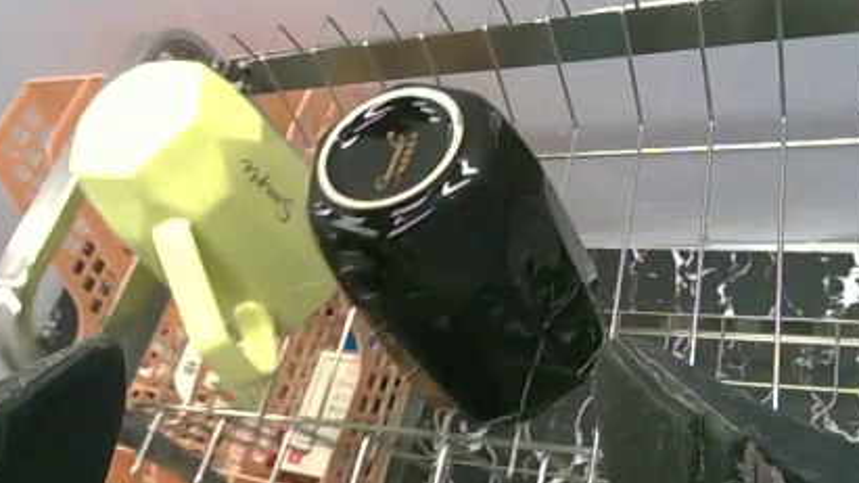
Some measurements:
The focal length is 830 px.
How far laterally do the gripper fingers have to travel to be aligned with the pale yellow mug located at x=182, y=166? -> 7.1 centimetres to the left
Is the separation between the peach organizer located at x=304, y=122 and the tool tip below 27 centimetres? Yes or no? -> no
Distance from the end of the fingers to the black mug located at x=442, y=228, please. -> 9.0 centimetres
